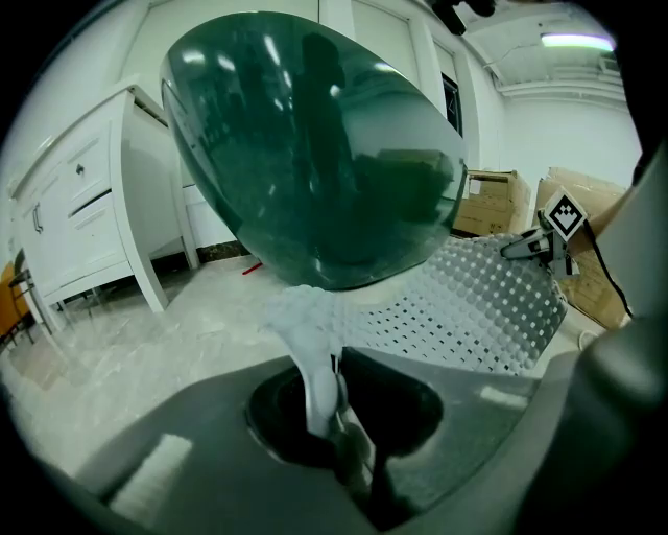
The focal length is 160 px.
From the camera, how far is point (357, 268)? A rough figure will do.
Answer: Its depth is about 428 millimeters.
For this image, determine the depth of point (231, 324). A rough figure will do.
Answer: Point (231, 324) sits about 348 millimeters away.
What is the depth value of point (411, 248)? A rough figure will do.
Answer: 480 millimeters from the camera.
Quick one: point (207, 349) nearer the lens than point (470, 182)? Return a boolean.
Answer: True
